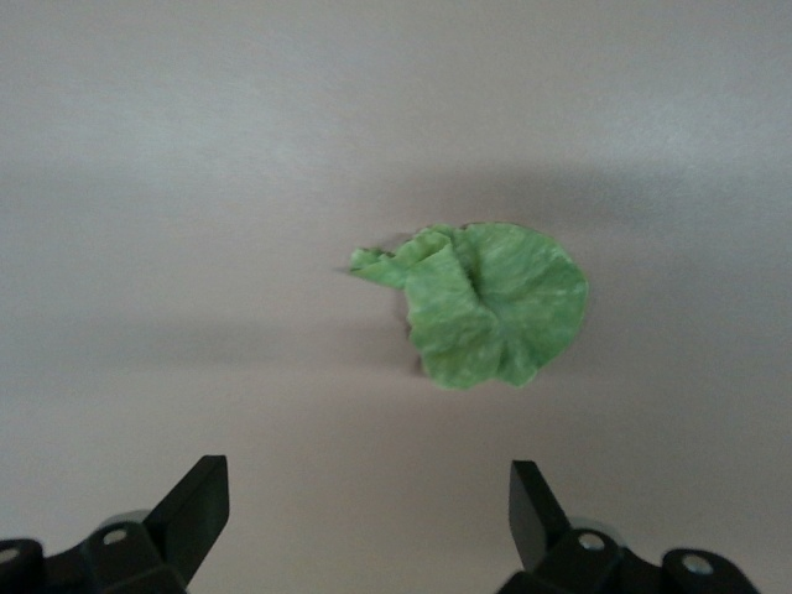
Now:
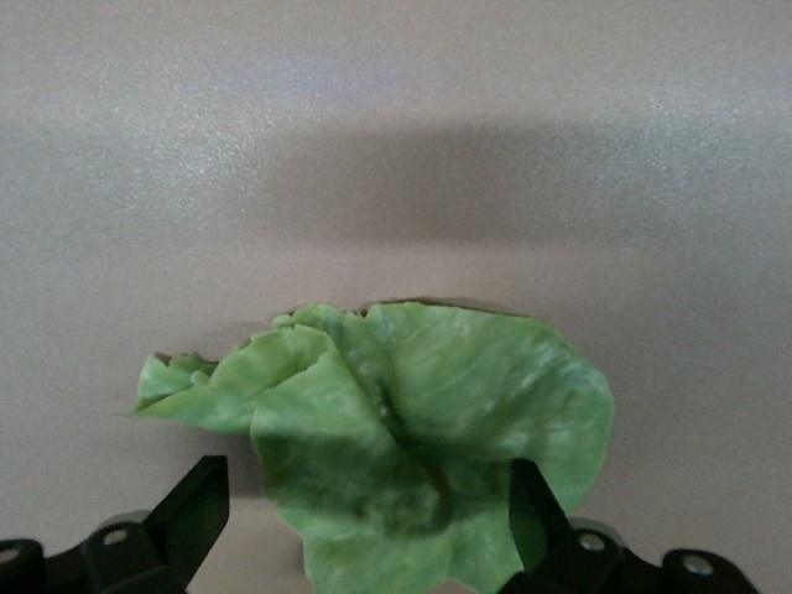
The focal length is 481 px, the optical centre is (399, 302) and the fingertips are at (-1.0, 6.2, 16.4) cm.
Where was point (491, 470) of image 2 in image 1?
[523, 314]
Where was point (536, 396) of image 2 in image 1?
[548, 275]
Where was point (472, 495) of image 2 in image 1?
[512, 326]
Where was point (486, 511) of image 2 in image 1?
[520, 336]
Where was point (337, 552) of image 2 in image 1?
[442, 355]
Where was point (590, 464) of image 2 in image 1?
[576, 316]
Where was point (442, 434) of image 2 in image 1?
[499, 292]
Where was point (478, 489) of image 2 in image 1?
[516, 323]
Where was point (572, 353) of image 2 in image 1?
[567, 254]
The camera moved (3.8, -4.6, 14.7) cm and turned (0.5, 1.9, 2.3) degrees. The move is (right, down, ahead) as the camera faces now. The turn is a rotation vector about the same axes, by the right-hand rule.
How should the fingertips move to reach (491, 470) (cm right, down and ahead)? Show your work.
Match in image 1: (523, 314)
Lens distortion: small
Without the rotation = (523, 314) rotated by (-0.5, -1.9, -2.3) degrees = (507, 313)
Shift in y = 313 - 470 = -157 px
Pixels from centre = 313 - 302 = 11 px
Depth = (focal length * move down - pixels from centre * move ahead) / shift = (481 * (-4.6) - 11 * 14.7) / (-157) = (-2212.6 - 161.7) / (-157) = -2374.3 / (-157) = 15.1 cm
Right of the camera = (x - centre x) * depth / focal length = (491 - 399) * 15.1 / 481 = 2.9 cm
Down from the camera = (y - centre y) * depth / focal length = (470 - 302) * 15.1 / 481 = 5.3 cm
Offset = (right, down, depth) - fingertips = (2.9, 5.3, 15.1) - (-1.0, 6.2, 16.4) = (3.9, -0.9, -1.3) cm
Would closing now pinch that exact spot? maybe
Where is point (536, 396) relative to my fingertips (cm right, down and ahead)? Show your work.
Match in image 1: (548, 275)
Lens distortion: small
Without the rotation = (548, 275) rotated by (-0.5, -1.9, -2.3) degrees = (530, 274)
Shift in y = 274 - 396 = -122 px
Pixels from centre = 274 - 302 = -28 px
Depth = (focal length * move down - pixels from centre * move ahead) / shift = (481 * (-4.6) - (-28) * 14.7) / (-122) = (-2212.6 - (-411.6)) / (-122) = -1801 / (-122) = 14.8 cm
Right of the camera = (x - centre x) * depth / focal length = (536 - 399) * 14.8 / 481 = 4.2 cm
Down from the camera = (y - centre y) * depth / focal length = (396 - 302) * 14.8 / 481 = 2.9 cm
Offset = (right, down, depth) - fingertips = (4.2, 2.9, 14.8) - (-1.0, 6.2, 16.4) = (5.2, -3.3, -1.6) cm
Would closing now pinch that exact spot? no
